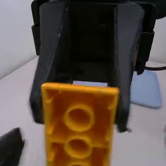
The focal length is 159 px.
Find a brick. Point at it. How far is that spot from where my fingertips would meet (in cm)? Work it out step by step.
Where the fingertips would meet: at (94, 135), depth ≈ 9.5 cm
Brick: at (78, 131), depth ≈ 7.0 cm
Forward = object depth − fingertip depth = 7.0 − 9.5 = -2.5 cm
Right of the fingertips ≈ -0.7 cm
Down from the fingertips ≈ -1.1 cm
Distance = √(forward² + right² + down²) = √((-2.5)² + (-0.7)² + (-1.1)²) = 2.8 cm
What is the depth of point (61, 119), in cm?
7.2
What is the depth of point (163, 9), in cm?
18.9
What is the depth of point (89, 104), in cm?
6.7
